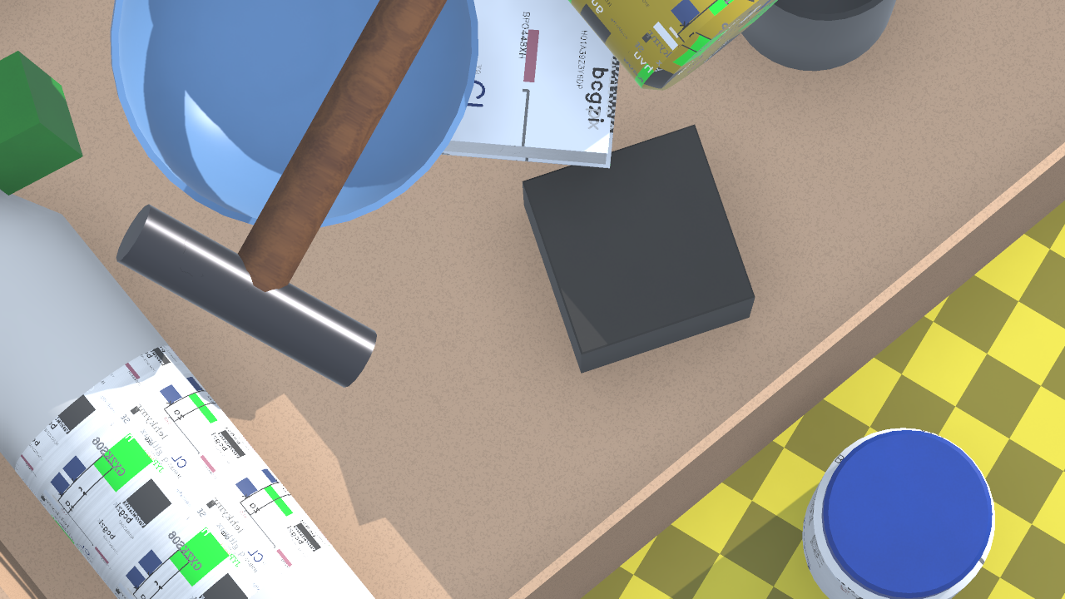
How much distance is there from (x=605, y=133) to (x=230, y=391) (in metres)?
0.219

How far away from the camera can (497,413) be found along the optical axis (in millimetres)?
1756

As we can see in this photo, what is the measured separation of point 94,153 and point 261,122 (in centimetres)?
12.8

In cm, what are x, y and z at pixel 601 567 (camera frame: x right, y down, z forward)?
(3.0, 11.7, 167.7)

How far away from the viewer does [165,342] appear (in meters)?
1.713

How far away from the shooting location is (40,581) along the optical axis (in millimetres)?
1745

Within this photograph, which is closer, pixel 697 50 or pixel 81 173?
pixel 697 50

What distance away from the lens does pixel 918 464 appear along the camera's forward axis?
1645 mm

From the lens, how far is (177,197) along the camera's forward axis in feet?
5.818

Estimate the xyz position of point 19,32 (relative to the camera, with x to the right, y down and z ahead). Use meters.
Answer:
(-0.238, -0.124, 1.787)

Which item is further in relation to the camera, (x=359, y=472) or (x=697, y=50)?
(x=359, y=472)

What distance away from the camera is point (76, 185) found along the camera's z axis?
5.823 ft

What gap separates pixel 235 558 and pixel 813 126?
34.2cm

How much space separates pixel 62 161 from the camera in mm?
1706

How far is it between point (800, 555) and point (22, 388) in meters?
0.360

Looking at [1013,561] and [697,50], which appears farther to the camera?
[1013,561]

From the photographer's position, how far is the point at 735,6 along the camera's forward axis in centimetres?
160.4
